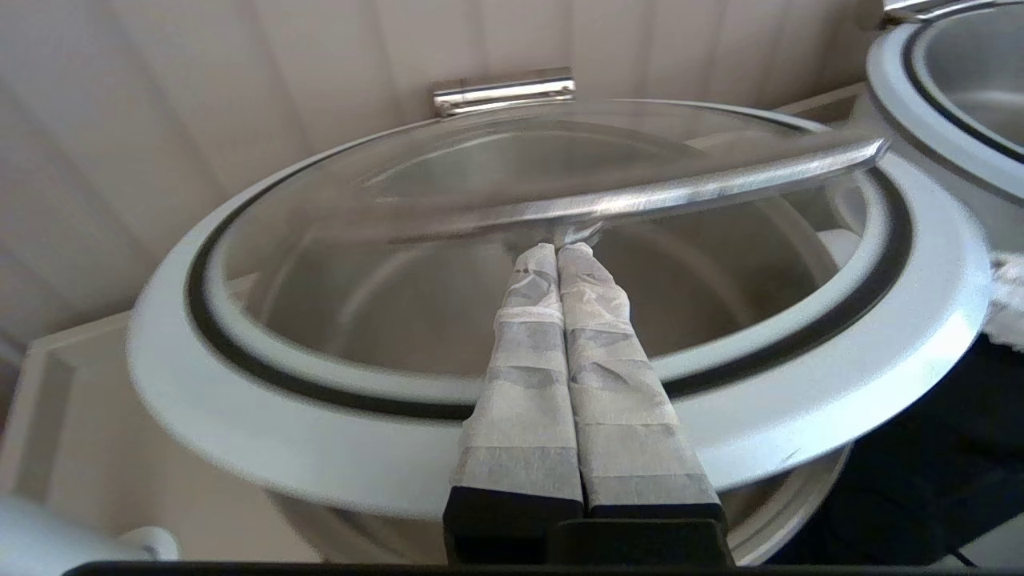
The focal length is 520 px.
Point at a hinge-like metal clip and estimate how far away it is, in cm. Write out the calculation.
Location: (467, 94)
Edge pixels: (432, 100), (574, 81)
Size in pixels = sqrt((574 - 432)**2 + (100 - 81)**2) = 143 px
Real size ~ 12.7 cm
Distance = focal length * real size / size in pixels = 520 * 12.7 / 143 = 46.2 cm
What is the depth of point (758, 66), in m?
0.555
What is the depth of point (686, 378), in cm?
12.8
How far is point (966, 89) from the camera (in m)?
0.536
